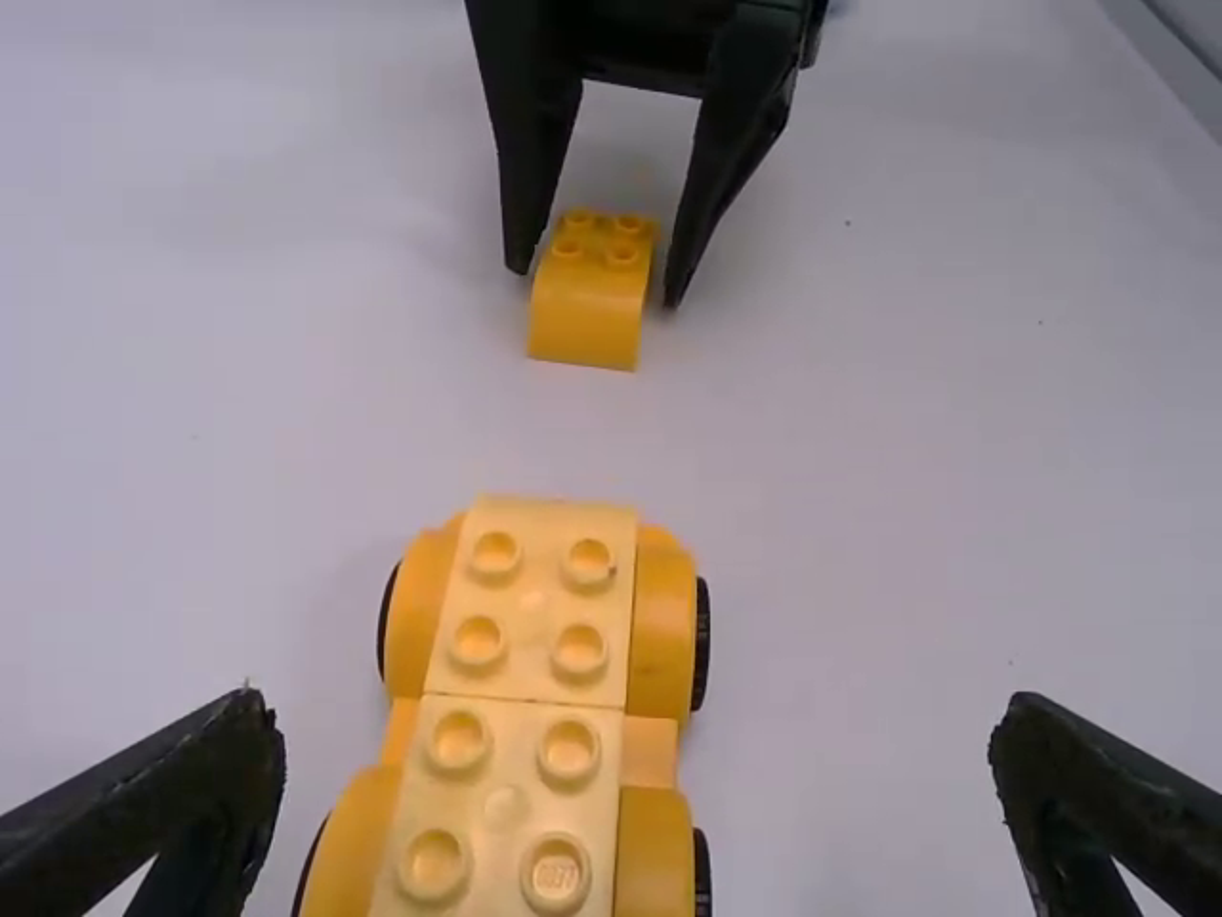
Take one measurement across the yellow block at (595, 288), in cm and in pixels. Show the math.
Actual size ≈ 3.0 cm
Opposite edges: (535, 279), (643, 296)
Size in pixels = sqrt((643 - 535)^2 + (296 - 279)^2) = 109 px
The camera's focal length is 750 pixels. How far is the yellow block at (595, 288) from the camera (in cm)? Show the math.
Distance = focal length * actual size / size in pixels = 750 * 3.0 / 109 = 20.6 cm
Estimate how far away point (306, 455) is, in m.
0.19
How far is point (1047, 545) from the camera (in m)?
0.18
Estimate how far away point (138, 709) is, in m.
0.15
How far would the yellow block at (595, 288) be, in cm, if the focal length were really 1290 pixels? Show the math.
Distance = focal length * actual size / size in pixels = 1290 * 3.0 / 109 = 35.5 cm
